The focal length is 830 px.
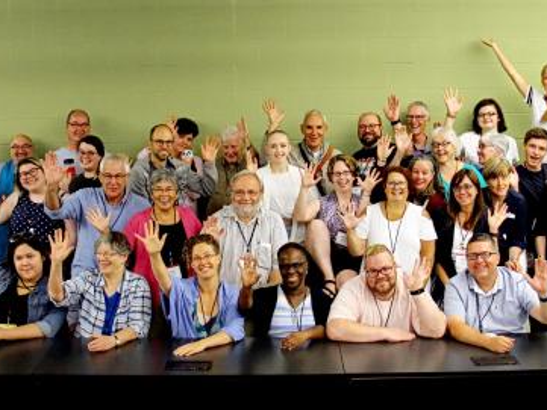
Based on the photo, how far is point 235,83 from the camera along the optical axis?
243 inches

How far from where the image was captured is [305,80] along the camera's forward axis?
6.17m

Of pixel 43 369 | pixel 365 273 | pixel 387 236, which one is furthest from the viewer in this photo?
pixel 387 236

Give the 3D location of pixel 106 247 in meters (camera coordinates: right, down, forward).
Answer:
(-0.75, 0.19, 3.75)

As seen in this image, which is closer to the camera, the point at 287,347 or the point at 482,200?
the point at 287,347

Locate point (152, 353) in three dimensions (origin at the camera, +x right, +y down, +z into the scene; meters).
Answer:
(-0.48, 0.59, 3.32)

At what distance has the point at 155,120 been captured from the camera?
6.22 m

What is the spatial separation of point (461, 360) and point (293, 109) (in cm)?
338

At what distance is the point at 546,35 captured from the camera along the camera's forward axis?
6.08 m

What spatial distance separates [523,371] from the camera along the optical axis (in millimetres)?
2964

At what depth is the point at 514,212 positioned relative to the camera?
4475mm

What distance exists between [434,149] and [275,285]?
1.58 m

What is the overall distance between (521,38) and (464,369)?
3.77 meters

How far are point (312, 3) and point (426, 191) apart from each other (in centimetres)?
213

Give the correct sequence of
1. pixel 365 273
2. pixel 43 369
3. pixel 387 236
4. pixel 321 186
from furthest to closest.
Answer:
pixel 321 186, pixel 387 236, pixel 365 273, pixel 43 369

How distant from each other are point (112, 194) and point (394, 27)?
8.72 feet

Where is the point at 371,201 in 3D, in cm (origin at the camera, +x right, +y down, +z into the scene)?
(60, -2, 510)

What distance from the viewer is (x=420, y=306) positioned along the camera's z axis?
11.6 feet

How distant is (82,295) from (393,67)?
323 cm

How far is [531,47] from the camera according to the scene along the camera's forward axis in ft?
20.0

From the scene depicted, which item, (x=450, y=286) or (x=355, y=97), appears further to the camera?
(x=355, y=97)

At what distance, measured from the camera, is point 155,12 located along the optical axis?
20.2 ft

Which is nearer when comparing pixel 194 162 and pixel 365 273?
pixel 365 273
